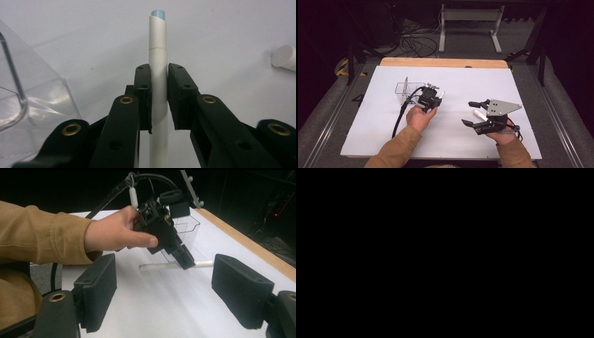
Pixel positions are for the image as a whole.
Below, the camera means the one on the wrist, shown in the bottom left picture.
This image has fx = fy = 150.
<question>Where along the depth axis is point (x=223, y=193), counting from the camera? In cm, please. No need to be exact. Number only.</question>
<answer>144</answer>
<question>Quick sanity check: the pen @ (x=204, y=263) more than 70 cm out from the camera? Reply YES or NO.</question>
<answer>NO.</answer>
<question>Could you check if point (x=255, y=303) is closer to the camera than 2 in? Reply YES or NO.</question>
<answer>NO.</answer>
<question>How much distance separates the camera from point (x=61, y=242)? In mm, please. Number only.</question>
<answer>252</answer>
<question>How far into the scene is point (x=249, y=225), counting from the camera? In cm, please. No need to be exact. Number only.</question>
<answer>150</answer>
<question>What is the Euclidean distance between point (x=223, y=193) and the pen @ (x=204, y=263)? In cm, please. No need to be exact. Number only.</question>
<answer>143</answer>
